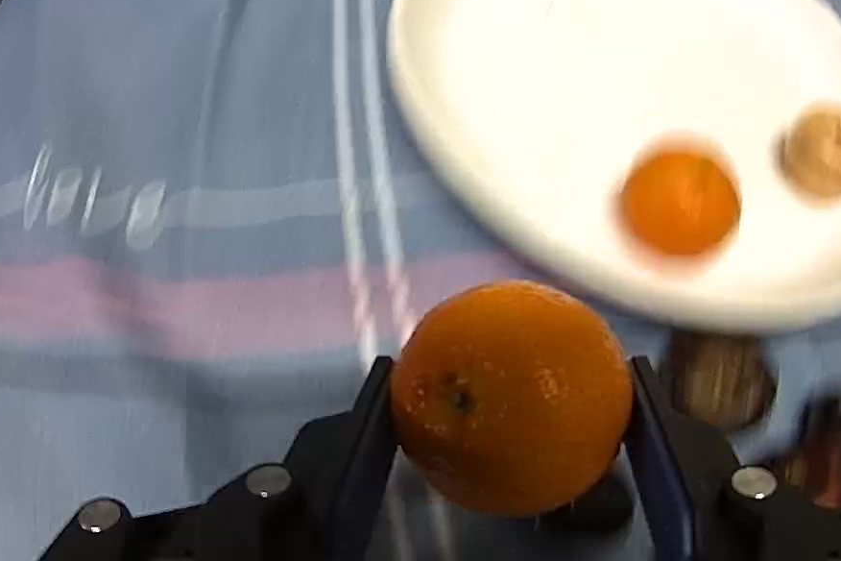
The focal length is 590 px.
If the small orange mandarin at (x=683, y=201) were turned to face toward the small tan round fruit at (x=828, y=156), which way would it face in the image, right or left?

right

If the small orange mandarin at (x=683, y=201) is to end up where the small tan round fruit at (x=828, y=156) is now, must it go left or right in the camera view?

right

